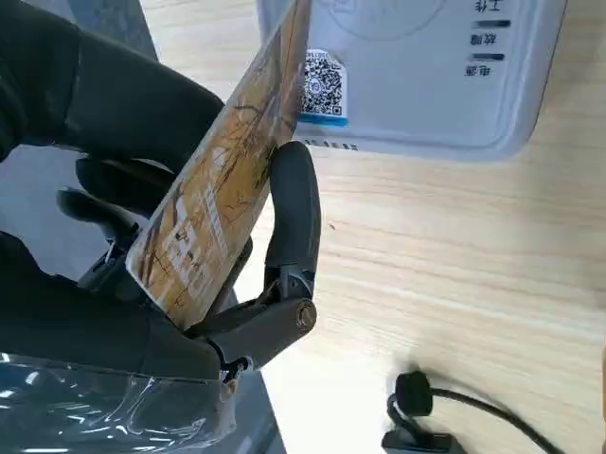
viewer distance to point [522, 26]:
12.6 cm
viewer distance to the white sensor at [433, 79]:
14.6 cm
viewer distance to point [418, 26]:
13.9 cm
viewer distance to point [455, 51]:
13.8 cm
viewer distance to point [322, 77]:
16.2 cm
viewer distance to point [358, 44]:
15.0 cm
